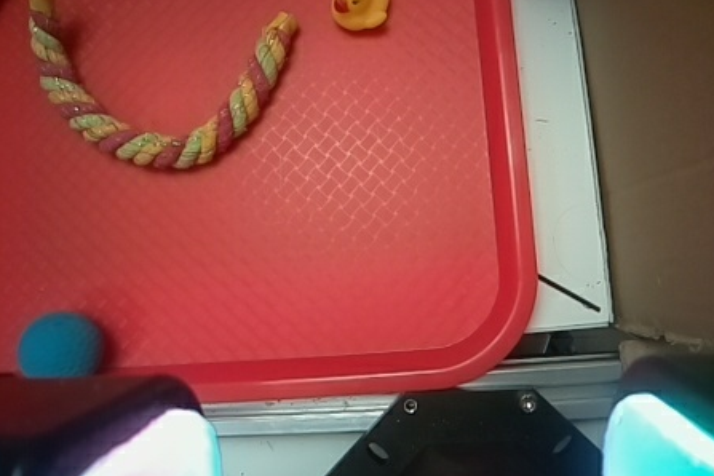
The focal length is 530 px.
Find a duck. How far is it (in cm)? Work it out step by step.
Position in the image: (360, 3)
Endpoints: (333, 3), (387, 3)
Apparent size = 387 - 333 = 54 px
Real size ≈ 2.9 cm
Depth = focal length · real size / apparent size = 530 · 2.9 / 54 = 28.5 cm
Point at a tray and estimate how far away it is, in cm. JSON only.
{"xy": [345, 257], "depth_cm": 28.1}
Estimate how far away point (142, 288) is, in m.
0.28
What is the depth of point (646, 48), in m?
0.23
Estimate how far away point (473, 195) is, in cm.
28.3
